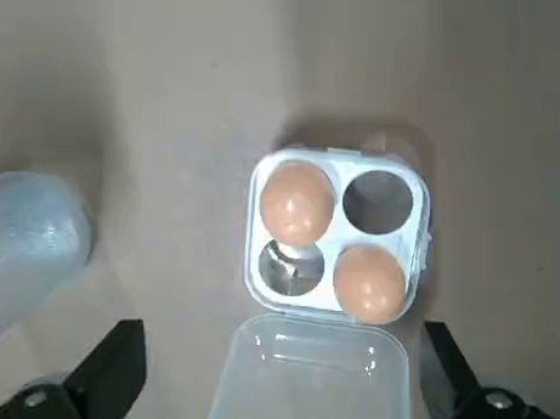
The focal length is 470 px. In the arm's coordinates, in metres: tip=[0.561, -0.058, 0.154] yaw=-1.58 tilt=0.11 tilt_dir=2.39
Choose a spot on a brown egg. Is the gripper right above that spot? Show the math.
Brown egg: at (297, 197)
Where the gripper would land: (311, 234)
Offset right in the image ≈ -0.008 m
Offset up in the image ≈ 0.020 m
Image right, in the arm's axes = (cos(yaw), sin(yaw)) = (cos(-1.58), sin(-1.58)) = (-0.009, -1.000)
Image up, in the arm's axes = (-sin(yaw), cos(yaw)) = (1.000, -0.009)
Move = offset right × image right + offset up × image up = -0.008 × (-0.009, -1.000) + 0.020 × (1.000, -0.009) = (0.020, 0.008) m
Target = tip + move = (0.561, -0.058) + (0.020, 0.008) = (0.581, -0.050) m
Distance to move = √(0.020² + 0.008²) = 0.022 m
Lined up (within 0.02 m)? 0.022 ≥ 0.02, so no
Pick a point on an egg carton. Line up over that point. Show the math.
Egg carton: at (288, 294)
Where the gripper would land: (311, 234)
Offset right in the image ≈ -0.018 m
Offset up in the image ≈ -0.048 m
Image right, in the arm's axes = (cos(yaw), sin(yaw)) = (cos(-1.58), sin(-1.58)) = (-0.009, -1.000)
Image up, in the arm's axes = (-sin(yaw), cos(yaw)) = (1.000, -0.009)
Move = offset right × image right + offset up × image up = -0.018 × (-0.009, -1.000) + (-0.048) × (1.000, -0.009) = (-0.048, 0.018) m
Target = tip + move = (0.561, -0.058) + (-0.048, 0.018) = (0.513, -0.040) m
Distance to move = √((-0.048)² + 0.018²) = 0.051 m
Lined up before the move (within 0.02 m)? 0.051 ≥ 0.02, so no
